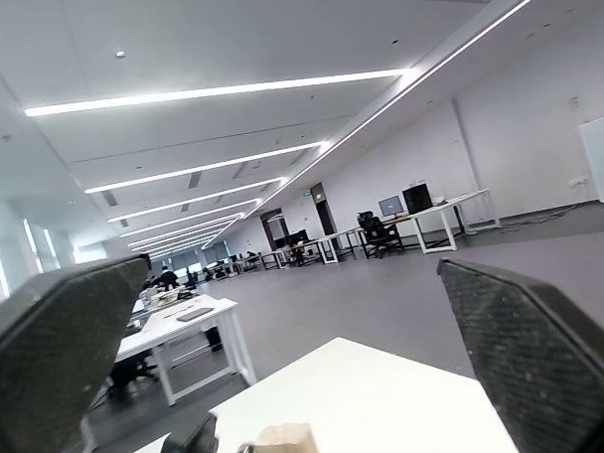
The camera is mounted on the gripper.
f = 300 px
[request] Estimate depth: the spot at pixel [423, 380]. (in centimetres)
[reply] 55
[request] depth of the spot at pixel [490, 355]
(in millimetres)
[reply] 75
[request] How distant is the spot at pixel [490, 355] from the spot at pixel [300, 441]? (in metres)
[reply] 0.35
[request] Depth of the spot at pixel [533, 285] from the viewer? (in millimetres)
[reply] 66
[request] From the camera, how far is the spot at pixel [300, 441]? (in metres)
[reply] 0.35
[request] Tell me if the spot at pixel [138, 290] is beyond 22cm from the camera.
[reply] No.
